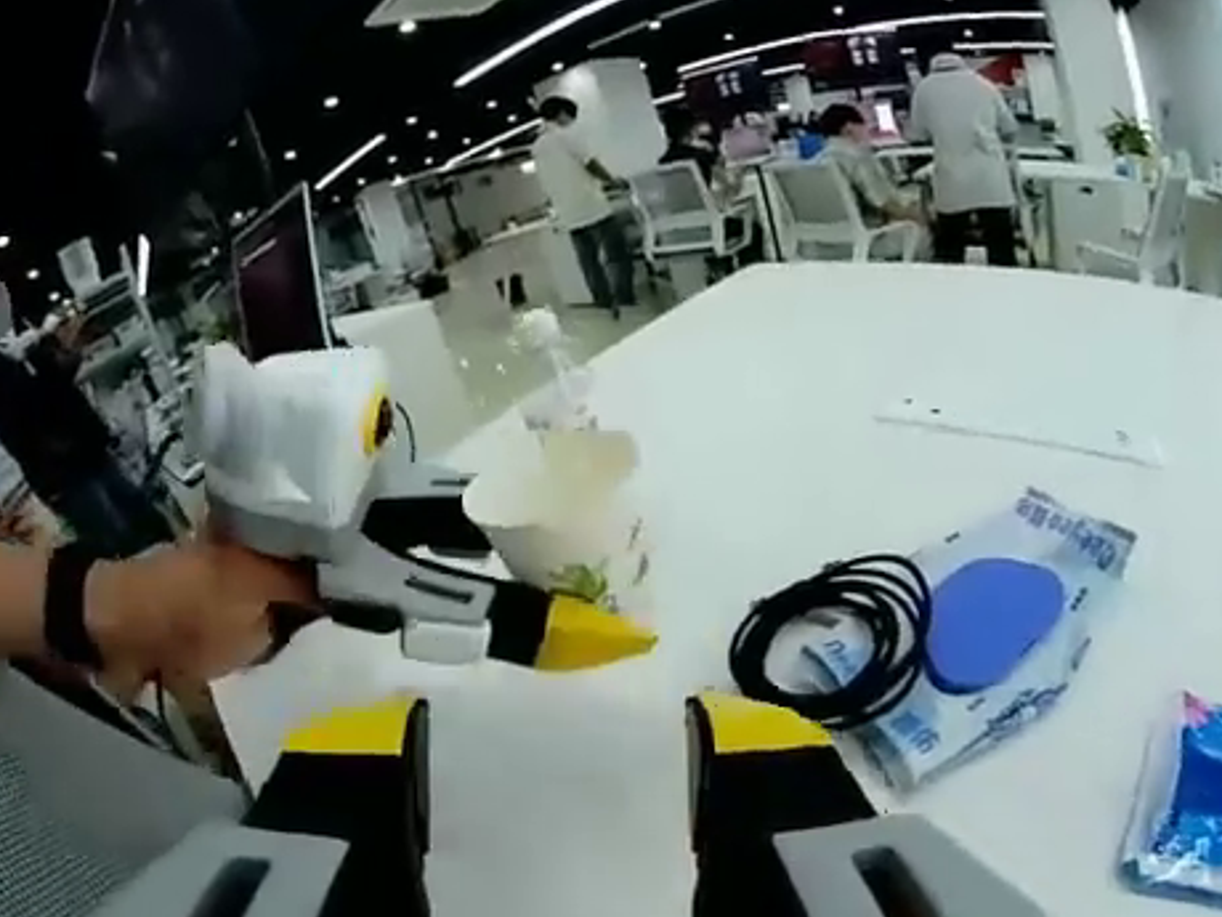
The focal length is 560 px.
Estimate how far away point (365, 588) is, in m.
0.189
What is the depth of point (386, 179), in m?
5.014
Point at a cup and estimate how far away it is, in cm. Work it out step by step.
Pixel: (559, 514)
Edges: (476, 524), (644, 524)
Apparent size = 644 - 476 = 168 px
Physical size ≈ 6.4 cm
Depth = focal length * physical size / apparent size = 560 * 6.4 / 168 = 21.3 cm
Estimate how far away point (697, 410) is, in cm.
57.4
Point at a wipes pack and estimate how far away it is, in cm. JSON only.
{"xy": [1018, 580], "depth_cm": 23.6}
